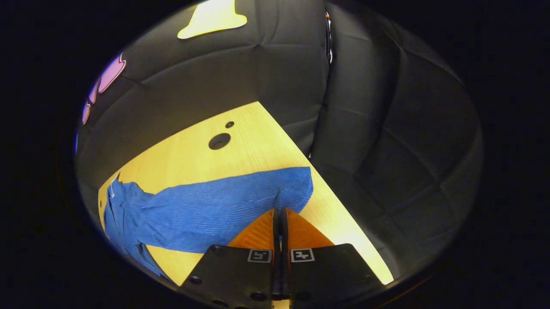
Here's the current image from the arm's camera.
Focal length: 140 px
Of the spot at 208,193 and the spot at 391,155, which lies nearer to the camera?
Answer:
spot at 208,193
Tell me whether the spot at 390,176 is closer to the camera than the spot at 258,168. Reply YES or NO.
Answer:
NO
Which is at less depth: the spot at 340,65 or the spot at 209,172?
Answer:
spot at 209,172
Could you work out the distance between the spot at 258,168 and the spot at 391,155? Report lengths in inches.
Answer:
20.4
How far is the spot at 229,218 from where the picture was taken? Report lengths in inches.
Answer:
6.5
